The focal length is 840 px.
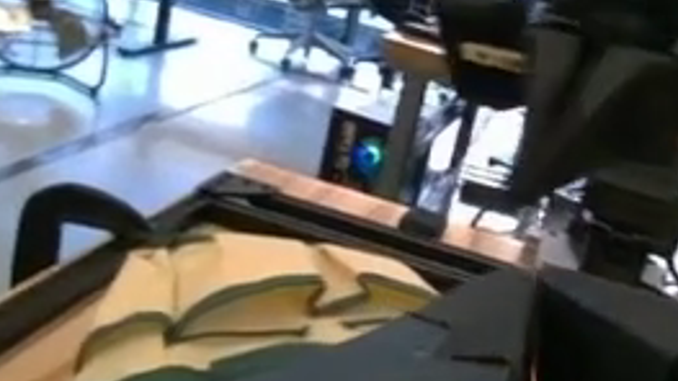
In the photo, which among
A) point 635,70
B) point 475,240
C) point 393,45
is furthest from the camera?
point 393,45

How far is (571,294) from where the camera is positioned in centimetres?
9.1

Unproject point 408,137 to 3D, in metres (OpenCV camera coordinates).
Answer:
(0.184, -0.137, 2.155)

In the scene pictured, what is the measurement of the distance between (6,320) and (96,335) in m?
0.119

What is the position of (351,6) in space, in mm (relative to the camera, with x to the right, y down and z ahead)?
(82, -1036, 4699)

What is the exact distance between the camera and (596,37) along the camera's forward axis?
34.0 cm

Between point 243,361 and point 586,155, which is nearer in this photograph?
point 586,155

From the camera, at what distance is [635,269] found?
687mm

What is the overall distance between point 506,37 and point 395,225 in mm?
475

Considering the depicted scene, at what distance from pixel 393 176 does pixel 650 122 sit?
1.878 m

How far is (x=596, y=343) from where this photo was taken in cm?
7.9

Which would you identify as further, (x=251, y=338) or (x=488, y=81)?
(x=251, y=338)

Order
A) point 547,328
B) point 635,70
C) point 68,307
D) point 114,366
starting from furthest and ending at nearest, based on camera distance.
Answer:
point 68,307, point 114,366, point 635,70, point 547,328

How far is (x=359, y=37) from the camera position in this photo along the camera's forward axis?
187.50 inches

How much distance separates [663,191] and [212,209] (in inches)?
15.56

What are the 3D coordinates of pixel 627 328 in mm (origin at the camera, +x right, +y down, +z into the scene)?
(26, 12, 72)

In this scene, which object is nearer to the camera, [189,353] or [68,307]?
[189,353]

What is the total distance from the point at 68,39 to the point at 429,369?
13.647 feet

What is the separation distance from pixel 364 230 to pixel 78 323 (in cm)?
29.2

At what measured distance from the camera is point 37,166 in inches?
121.00

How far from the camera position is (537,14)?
1.193 feet

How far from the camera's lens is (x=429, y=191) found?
2946 mm

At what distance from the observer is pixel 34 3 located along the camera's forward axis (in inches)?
154.90
